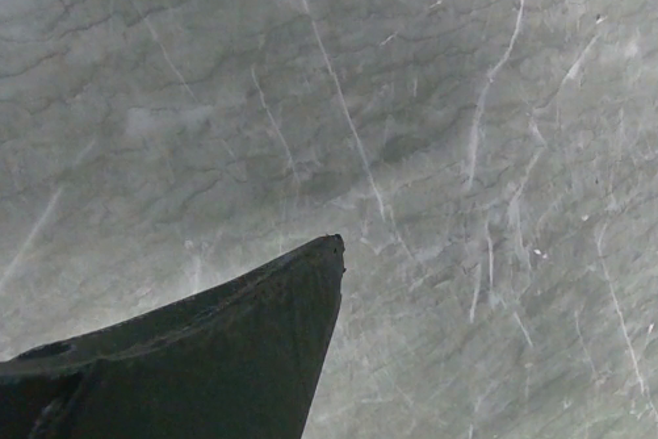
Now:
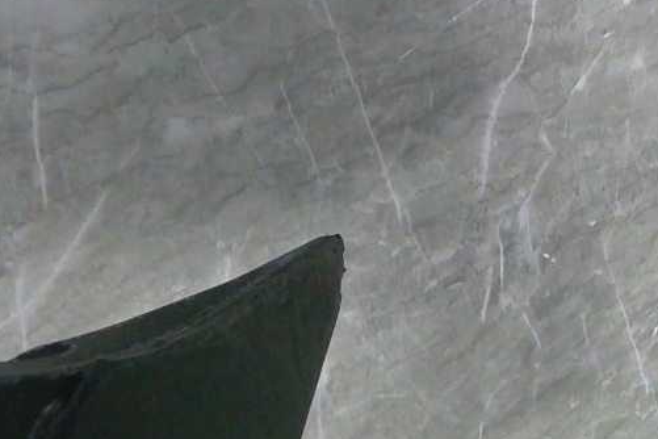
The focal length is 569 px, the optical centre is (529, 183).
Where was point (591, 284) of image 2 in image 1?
[584, 281]
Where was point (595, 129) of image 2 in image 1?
[588, 119]
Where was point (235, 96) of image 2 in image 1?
[202, 85]
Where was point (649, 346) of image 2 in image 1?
[644, 343]
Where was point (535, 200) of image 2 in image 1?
[525, 194]
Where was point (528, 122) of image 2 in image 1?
[518, 113]
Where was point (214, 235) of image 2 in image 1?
[182, 235]
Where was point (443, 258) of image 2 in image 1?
[429, 255]
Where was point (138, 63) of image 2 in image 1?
[94, 49]
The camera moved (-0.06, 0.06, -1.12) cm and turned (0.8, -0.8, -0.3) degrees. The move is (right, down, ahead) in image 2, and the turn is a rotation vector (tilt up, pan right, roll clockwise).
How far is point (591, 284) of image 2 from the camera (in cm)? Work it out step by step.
Same point in image 1: (584, 281)
Lens distortion: small
Without the rotation = (584, 281) rotated by (-0.8, 0.8, 0.3) degrees = (592, 290)
Shift in y = 290 - 284 = 6 px, too small to triangulate
Depth by eye ≈ 26.8 cm
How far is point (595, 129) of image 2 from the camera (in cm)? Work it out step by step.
Same point in image 1: (588, 119)
Lens distortion: small
Without the rotation = (588, 119) rotated by (-0.8, 0.8, 0.3) degrees = (596, 127)
Shift in y = 127 - 129 = -2 px, too small to triangulate
Depth by eye ≈ 25.2 cm
